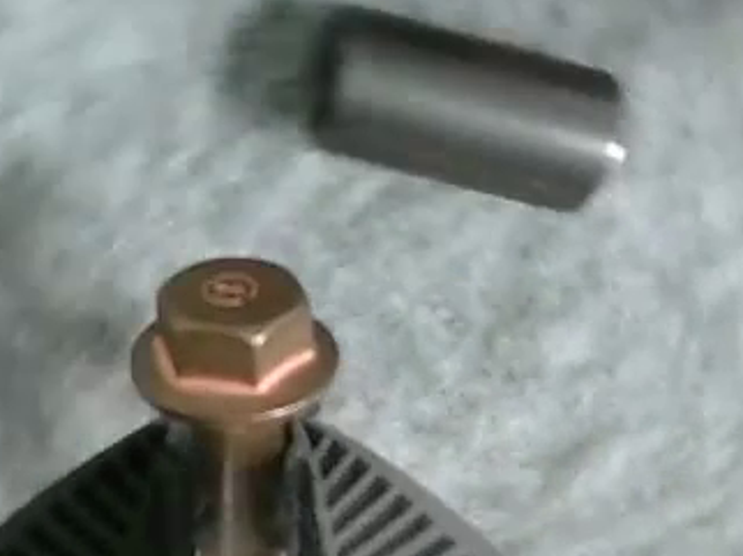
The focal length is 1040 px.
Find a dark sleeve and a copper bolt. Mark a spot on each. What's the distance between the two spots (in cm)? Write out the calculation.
Dark sleeve: pixel (469, 137), depth ≈ 12.0 cm
Copper bolt: pixel (238, 367), depth ≈ 10.6 cm
Gap in the image plane ≈ 3.7 cm
Depth gap = 12.0 - 10.6 = 1.4 cm
Total distance = √(gap in the image plane² + depth gap²) = √(3.7² + 1.4²) = 4.0 cm
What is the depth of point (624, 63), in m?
0.13
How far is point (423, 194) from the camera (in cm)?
13.8
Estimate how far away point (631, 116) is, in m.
0.13
